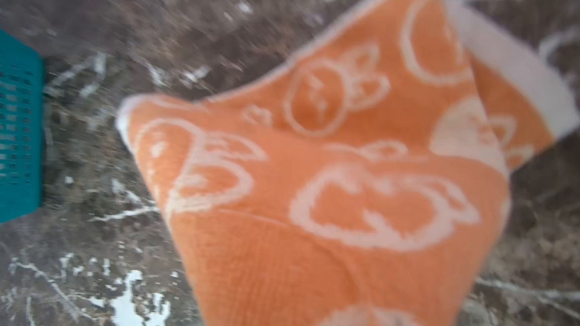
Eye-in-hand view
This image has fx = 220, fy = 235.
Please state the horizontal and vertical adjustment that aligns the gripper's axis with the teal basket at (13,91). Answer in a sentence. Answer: In the gripper's frame, pointing the fingers straight at the teal basket at (13,91) calls for a shift of 292 mm to the left and 68 mm up.
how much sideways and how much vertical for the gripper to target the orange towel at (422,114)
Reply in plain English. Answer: 92 mm to the right and 66 mm up, then it's aligned.
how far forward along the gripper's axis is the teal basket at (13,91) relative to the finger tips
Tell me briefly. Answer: Looks like 214 mm.
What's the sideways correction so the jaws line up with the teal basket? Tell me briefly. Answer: About 292 mm to the left.
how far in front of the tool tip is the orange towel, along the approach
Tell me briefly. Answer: Around 72 mm forward.
